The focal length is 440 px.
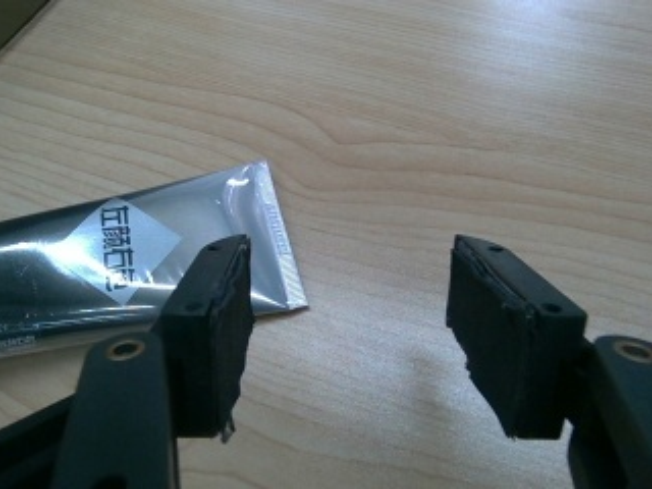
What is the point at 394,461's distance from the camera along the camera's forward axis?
127 millimetres

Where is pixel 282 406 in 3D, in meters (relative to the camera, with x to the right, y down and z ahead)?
(-0.014, 0.050, 0.136)

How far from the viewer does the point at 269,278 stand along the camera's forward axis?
0.496 feet

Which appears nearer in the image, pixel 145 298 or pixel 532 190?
pixel 145 298

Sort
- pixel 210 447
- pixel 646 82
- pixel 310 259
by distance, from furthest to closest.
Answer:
pixel 646 82, pixel 310 259, pixel 210 447

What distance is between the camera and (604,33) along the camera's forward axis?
0.659ft

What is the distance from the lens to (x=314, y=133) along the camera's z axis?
0.609 ft

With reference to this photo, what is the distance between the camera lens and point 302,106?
0.634 ft

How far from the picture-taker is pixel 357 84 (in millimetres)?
198

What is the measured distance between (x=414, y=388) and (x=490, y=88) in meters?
0.131

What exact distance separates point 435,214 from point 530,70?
0.284 feet

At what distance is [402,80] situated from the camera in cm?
19.6

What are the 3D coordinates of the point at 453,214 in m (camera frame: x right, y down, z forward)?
(0.046, -0.011, 0.163)

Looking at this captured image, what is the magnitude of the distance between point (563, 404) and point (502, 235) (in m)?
0.092

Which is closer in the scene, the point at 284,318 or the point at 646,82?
the point at 284,318

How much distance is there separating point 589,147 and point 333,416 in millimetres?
139

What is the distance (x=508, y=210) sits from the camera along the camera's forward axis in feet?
0.533

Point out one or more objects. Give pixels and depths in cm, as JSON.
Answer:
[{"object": "tube", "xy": [76, 269], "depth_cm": 13.5}]
